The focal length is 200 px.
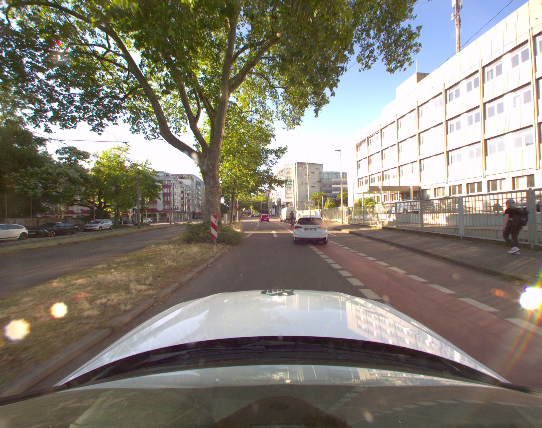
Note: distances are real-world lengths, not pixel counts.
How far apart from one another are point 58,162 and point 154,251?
35276 mm

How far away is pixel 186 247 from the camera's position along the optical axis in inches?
322

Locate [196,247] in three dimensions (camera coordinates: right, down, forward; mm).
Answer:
(-3227, 1392, 8341)

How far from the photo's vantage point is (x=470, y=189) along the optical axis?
2817cm

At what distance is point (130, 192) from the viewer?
116 feet

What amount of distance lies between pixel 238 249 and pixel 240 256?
5.37ft

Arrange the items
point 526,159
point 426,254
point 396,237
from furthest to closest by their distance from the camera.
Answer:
point 526,159
point 396,237
point 426,254

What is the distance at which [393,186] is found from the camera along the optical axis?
34.4 m

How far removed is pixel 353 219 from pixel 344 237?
9.74 m

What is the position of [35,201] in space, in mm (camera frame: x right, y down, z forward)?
(-34077, -1548, 28877)

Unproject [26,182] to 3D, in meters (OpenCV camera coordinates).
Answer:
(-27.01, -3.20, 22.01)

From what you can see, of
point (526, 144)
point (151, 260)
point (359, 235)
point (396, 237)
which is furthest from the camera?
point (526, 144)

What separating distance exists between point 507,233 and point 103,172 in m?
43.1

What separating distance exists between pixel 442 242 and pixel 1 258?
1893 cm

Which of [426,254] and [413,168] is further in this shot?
[413,168]

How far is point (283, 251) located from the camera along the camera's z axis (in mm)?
8199

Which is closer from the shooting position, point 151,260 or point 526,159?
point 151,260

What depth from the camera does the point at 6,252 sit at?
904 centimetres

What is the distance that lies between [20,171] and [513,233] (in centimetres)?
4093

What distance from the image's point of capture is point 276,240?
11.3m

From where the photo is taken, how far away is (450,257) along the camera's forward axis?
6497mm

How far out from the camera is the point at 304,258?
687 centimetres

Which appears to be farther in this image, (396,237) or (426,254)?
(396,237)
